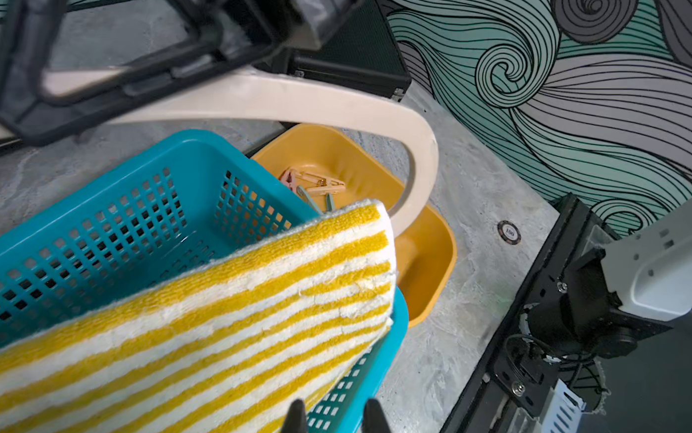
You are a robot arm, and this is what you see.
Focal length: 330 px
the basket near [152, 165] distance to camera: 283 millimeters
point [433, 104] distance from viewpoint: 646 millimeters
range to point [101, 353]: 136 millimeters
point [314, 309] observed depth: 192 millimeters
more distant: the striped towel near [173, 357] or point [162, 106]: the striped towel near [173, 357]
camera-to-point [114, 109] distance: 99 millimeters
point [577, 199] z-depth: 644 millimeters
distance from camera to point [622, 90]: 538 millimeters
